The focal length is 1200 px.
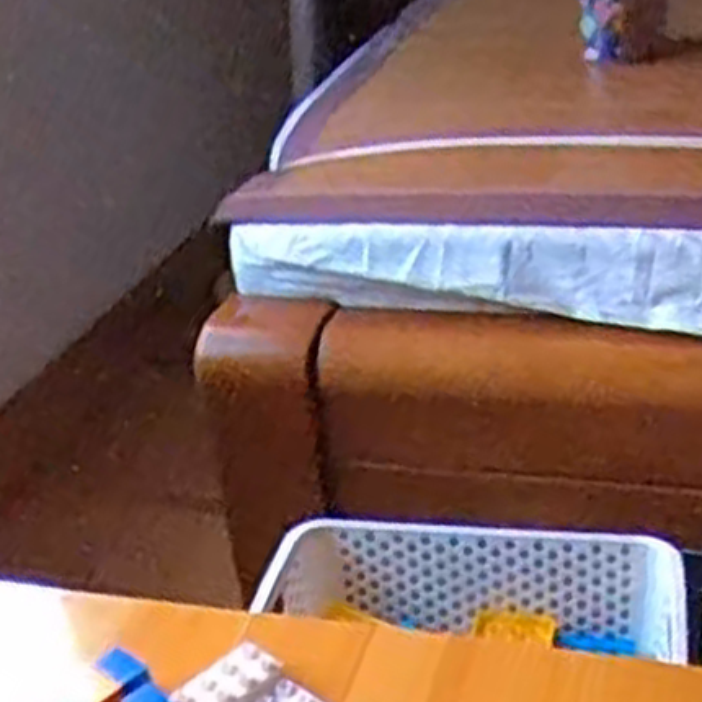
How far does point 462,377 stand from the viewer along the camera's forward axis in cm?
112.5

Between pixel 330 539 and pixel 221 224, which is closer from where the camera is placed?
pixel 330 539

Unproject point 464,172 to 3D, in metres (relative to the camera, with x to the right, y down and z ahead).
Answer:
(0.112, -0.176, 1.186)

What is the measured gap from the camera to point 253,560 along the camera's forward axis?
128.5 centimetres

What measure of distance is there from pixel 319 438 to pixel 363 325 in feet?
0.451

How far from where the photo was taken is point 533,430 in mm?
1125

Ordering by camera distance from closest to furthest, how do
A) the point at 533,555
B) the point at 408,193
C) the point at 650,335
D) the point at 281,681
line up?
the point at 281,681
the point at 533,555
the point at 650,335
the point at 408,193

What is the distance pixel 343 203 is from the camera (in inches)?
46.49

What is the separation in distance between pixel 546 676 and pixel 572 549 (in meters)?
0.230

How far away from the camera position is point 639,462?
3.589 ft

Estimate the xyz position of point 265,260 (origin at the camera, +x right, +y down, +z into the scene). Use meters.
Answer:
(-0.082, -0.088, 1.179)

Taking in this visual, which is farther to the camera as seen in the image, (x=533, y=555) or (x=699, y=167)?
(x=699, y=167)

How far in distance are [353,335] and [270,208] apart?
161mm

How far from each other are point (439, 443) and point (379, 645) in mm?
447

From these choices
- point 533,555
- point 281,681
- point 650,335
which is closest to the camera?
point 281,681

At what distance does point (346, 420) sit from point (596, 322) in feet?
0.899

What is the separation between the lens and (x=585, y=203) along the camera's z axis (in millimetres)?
1106

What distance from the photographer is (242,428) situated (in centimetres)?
123.4

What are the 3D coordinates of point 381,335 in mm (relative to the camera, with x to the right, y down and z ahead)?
(29, -15, 1142)

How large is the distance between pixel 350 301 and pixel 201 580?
0.356 metres

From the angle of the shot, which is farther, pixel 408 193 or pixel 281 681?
pixel 408 193

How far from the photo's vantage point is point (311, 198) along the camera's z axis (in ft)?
3.921

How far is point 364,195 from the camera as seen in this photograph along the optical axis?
1.193 metres
